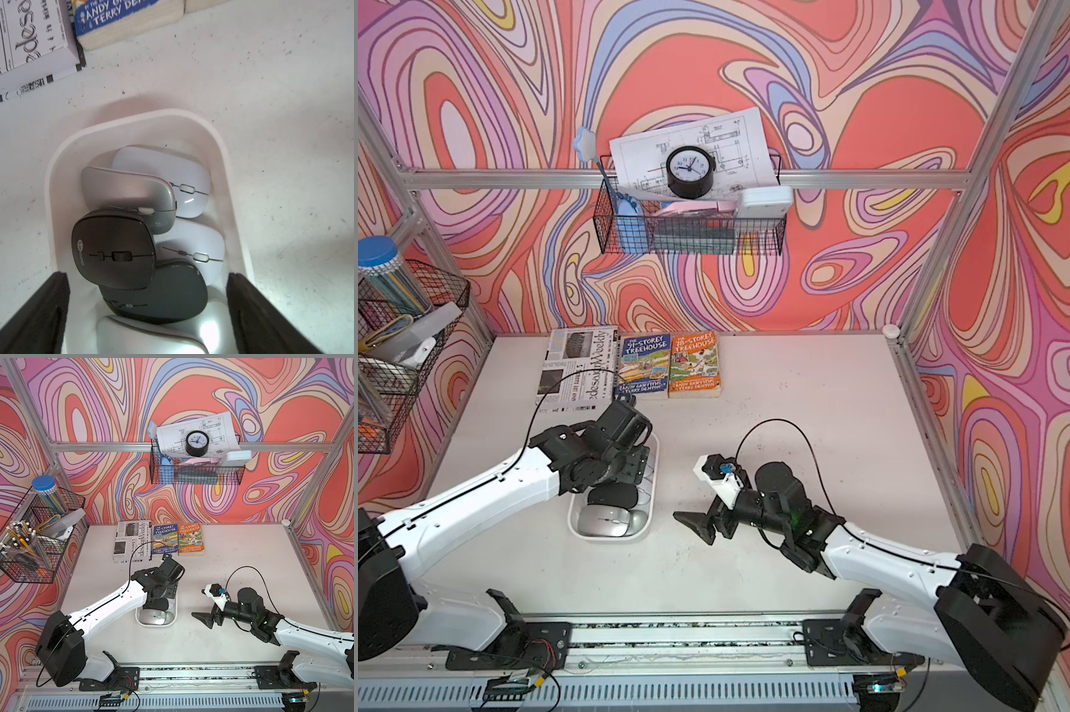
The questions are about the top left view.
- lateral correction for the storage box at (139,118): Left
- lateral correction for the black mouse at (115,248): Left
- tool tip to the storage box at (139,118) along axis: 0.113 m
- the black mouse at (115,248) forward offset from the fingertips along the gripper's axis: 0.056 m
